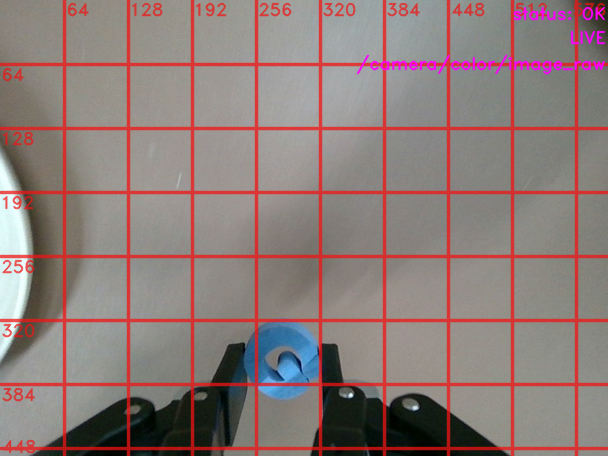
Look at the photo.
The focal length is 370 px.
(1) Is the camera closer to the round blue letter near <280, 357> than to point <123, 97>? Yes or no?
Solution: Yes.
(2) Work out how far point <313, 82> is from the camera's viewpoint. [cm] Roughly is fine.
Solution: 19 cm.
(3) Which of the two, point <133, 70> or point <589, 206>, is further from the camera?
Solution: Point <589, 206>.
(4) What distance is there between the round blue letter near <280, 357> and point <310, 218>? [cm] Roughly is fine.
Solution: 8 cm.
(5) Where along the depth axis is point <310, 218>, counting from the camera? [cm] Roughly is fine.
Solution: 20 cm.
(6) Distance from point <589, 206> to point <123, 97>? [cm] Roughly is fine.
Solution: 27 cm.
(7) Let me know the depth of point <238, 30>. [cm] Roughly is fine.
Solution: 18 cm.
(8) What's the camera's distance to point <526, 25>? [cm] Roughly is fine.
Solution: 20 cm.
